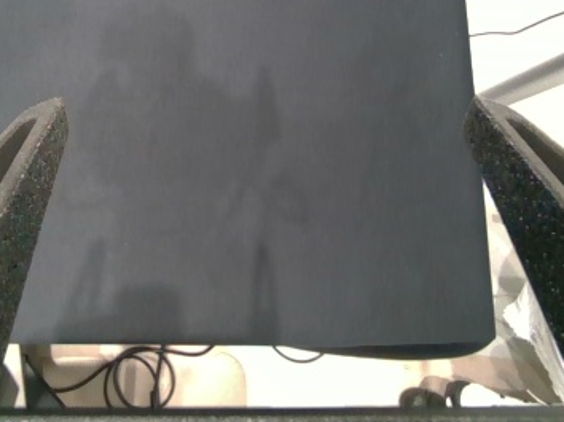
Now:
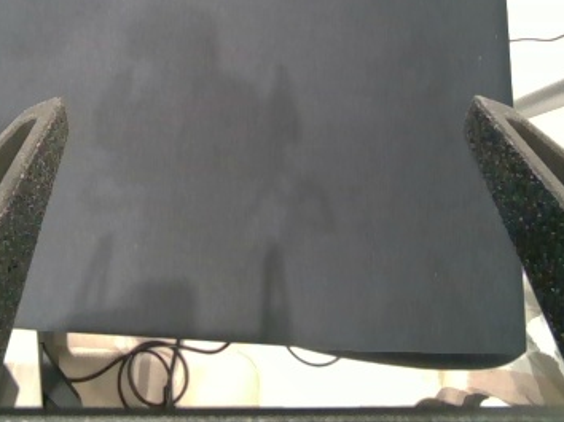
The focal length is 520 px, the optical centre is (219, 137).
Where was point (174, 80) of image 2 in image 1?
[143, 88]
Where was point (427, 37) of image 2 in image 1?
[391, 36]
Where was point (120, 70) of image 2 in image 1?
[88, 80]
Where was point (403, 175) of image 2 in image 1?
[373, 172]
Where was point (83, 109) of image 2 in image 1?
hidden
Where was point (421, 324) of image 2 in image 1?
[396, 316]
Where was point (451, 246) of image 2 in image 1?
[422, 239]
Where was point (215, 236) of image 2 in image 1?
[190, 241]
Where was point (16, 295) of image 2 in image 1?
on the gripper
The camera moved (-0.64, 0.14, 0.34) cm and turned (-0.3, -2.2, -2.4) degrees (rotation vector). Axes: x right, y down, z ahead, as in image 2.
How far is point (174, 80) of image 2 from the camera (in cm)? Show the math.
Match in image 1: (143, 88)
Lens distortion: small
Corrected for the turn = (143, 88) rotated by (0.3, 2.2, 2.4) degrees = (165, 83)
Parallax in x = 165 − 174 = -9 px, too small to triangulate
Depth by eye ≈ 34.7 cm
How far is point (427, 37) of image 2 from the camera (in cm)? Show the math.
Match in image 1: (391, 36)
Lens distortion: small
Corrected for the turn = (391, 36) rotated by (0.3, 2.2, 2.4) degrees = (418, 40)
Parallax in x = 418 − 427 = -9 px, too small to triangulate
Depth by eye ≈ 38.9 cm
